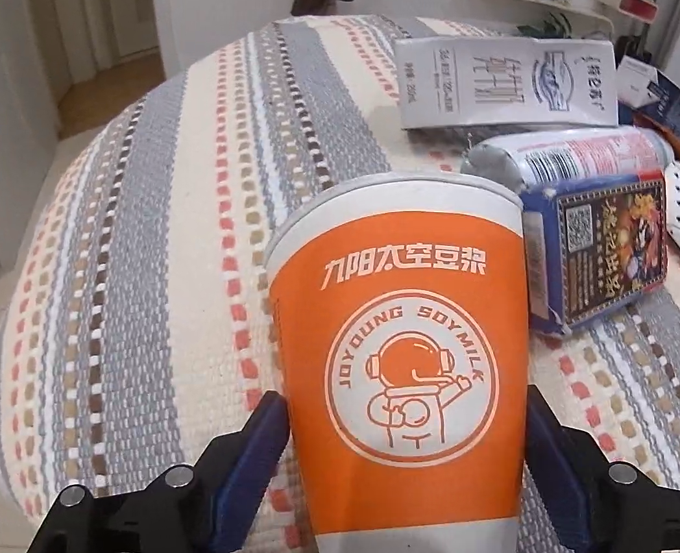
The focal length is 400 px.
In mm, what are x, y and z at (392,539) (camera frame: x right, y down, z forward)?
(10, 59, 75)

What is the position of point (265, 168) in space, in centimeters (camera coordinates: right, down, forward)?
(-4.2, -5.8, 21.0)

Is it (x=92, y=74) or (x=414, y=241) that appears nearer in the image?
(x=414, y=241)

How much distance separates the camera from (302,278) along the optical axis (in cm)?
10.7

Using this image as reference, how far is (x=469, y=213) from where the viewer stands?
100mm

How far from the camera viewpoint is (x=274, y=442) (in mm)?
98

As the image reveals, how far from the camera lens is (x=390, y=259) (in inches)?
3.78

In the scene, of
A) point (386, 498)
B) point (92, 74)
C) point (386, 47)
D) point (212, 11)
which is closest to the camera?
point (386, 498)

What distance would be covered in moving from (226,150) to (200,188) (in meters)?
0.034

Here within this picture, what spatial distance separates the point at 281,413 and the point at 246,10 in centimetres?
169.7

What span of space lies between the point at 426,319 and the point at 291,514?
0.077 metres

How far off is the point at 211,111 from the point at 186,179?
76 millimetres

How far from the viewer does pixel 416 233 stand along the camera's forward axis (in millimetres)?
97

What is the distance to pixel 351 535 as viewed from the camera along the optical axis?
0.080 m

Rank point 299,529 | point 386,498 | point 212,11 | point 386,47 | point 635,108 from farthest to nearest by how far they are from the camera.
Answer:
point 212,11 → point 386,47 → point 635,108 → point 299,529 → point 386,498

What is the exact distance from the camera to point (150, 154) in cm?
22.3

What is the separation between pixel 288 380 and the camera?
0.354 ft

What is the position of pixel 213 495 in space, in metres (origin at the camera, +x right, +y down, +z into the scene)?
(-0.028, 0.044, 0.071)

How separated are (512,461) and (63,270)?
0.693 ft

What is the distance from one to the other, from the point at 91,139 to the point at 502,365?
6.989ft

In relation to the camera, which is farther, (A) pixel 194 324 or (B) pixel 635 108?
(B) pixel 635 108

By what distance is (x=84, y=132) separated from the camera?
5.519 ft
